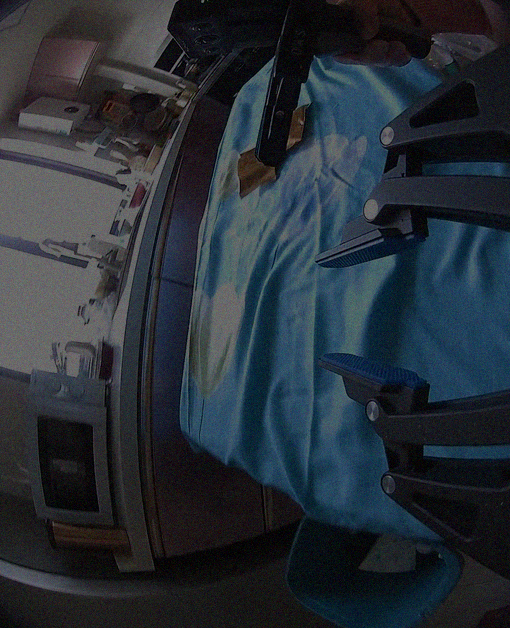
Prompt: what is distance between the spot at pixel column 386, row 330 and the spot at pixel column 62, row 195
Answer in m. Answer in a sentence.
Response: The direct distance between the spot at pixel column 386, row 330 and the spot at pixel column 62, row 195 works out to 1.832 m.

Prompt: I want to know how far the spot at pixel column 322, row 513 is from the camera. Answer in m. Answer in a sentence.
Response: Relative to the camera, the spot at pixel column 322, row 513 sits at a depth of 0.152 m.

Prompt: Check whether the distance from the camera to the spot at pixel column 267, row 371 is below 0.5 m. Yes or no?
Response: yes

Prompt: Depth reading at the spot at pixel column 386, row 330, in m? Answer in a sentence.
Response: From the viewpoint of this photo, the spot at pixel column 386, row 330 is 0.152 m away.

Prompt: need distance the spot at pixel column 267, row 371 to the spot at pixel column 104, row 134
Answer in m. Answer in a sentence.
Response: Measured in 3D, the distance from the spot at pixel column 267, row 371 to the spot at pixel column 104, row 134 is 1.958 m.

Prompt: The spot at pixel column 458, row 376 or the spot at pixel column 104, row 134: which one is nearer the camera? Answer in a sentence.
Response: In the depth comparison of the spot at pixel column 458, row 376 and the spot at pixel column 104, row 134, the closer one is the spot at pixel column 458, row 376.

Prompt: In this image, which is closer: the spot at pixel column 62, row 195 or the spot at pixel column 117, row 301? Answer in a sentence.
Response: Of the spot at pixel column 117, row 301 and the spot at pixel column 62, row 195, the one nearer the lens is the spot at pixel column 117, row 301.

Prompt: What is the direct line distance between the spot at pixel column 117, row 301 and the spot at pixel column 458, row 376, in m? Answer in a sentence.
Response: The vector from the spot at pixel column 117, row 301 to the spot at pixel column 458, row 376 has a length of 1.066 m.

